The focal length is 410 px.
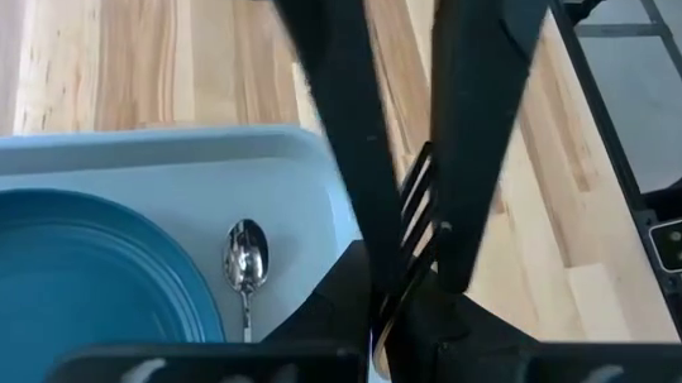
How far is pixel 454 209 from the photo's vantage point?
0.067m

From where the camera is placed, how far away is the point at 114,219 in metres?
0.277

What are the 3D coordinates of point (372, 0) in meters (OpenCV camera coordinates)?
(0.033, -0.201, 0.428)

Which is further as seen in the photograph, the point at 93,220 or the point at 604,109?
the point at 604,109

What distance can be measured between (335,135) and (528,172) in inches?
14.69

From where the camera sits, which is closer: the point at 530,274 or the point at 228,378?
the point at 228,378

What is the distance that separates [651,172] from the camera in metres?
1.617

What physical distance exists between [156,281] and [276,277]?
0.084 metres

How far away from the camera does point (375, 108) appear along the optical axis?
6.6 cm

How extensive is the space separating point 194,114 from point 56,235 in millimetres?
137

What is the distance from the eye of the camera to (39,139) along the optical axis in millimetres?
290

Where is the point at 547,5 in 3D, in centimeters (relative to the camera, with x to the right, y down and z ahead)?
(2.9, -2.7, 5.8)

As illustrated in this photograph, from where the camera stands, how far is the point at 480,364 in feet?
0.155

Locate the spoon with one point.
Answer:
(243, 259)

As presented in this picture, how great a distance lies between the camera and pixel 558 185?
396 millimetres

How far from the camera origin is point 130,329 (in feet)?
0.898

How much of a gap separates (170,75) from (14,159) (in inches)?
5.22

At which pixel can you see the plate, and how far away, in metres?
(46, 273), 0.273 metres

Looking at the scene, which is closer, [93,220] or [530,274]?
[93,220]
